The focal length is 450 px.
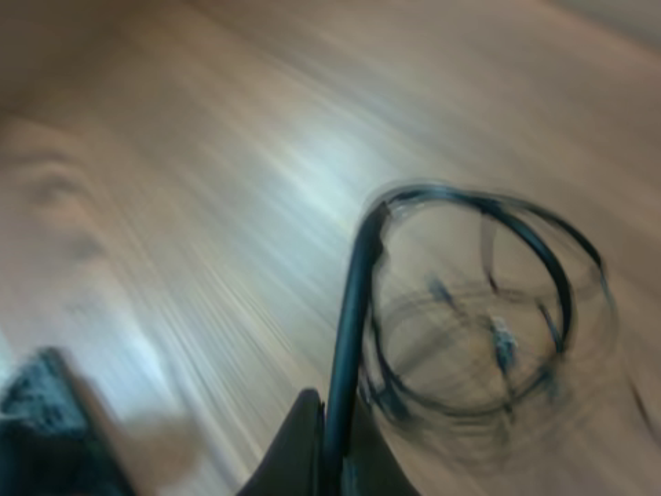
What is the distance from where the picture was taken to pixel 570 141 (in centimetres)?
47.9

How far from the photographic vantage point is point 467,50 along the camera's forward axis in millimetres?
548

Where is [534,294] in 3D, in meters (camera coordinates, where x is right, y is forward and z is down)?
(0.202, 0.439, 0.045)

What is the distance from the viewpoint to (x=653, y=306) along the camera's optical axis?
0.409 meters

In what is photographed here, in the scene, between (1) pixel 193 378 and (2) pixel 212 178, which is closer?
(1) pixel 193 378

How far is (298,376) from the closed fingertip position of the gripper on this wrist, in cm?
38.9

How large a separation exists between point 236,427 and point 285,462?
1.462 feet

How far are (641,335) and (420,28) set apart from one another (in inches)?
17.20

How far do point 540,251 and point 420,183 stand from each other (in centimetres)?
14.5

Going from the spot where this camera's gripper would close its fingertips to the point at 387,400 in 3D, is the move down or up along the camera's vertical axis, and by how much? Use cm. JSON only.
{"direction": "down", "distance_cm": 11.5}

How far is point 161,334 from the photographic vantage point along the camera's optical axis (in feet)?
1.727

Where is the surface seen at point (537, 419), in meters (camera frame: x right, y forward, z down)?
(0.188, 0.404, 0.156)

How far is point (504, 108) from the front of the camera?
20.13 inches

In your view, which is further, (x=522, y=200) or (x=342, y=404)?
(x=522, y=200)

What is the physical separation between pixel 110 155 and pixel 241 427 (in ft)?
1.400

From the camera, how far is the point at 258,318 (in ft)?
1.646

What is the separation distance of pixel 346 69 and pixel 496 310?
0.359 meters

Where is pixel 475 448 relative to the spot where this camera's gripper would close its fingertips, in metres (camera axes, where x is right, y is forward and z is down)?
(0.133, 0.313, 0.149)

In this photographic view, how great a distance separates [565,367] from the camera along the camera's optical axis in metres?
0.411

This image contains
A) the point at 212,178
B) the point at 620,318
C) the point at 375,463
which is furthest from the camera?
the point at 212,178

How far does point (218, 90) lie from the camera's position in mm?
628

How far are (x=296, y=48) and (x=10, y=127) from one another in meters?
0.486

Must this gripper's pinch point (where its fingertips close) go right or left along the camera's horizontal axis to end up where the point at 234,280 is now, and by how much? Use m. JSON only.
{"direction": "left", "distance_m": 0.112}

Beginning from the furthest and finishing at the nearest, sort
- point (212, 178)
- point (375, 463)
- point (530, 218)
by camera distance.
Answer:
point (212, 178)
point (530, 218)
point (375, 463)

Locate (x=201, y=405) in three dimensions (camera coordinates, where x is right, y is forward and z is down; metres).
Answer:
(-0.140, 0.486, 0.172)

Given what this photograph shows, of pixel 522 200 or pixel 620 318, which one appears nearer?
pixel 620 318

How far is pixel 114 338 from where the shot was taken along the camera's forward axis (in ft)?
1.772
